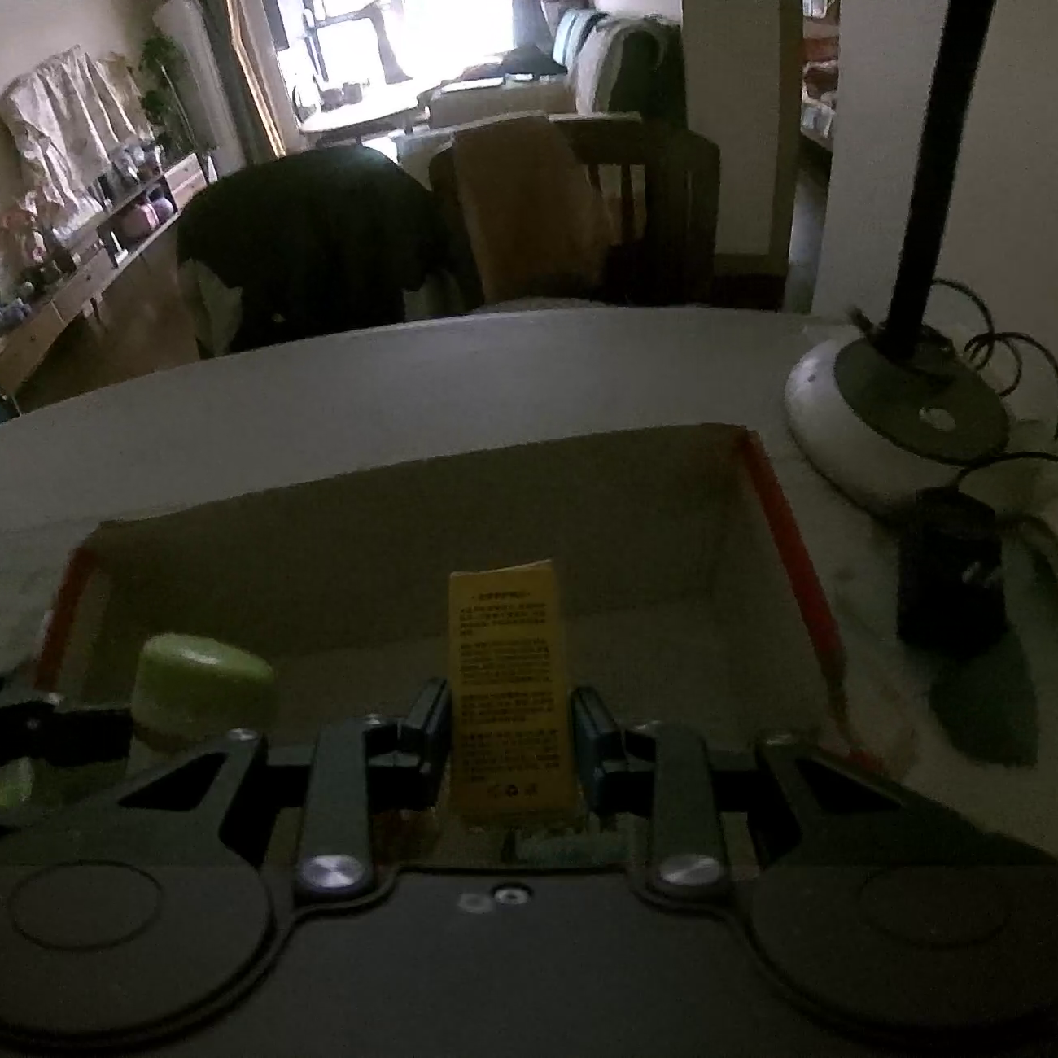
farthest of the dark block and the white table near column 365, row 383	The white table
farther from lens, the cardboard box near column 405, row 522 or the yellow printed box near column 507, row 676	The cardboard box
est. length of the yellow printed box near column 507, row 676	6 cm
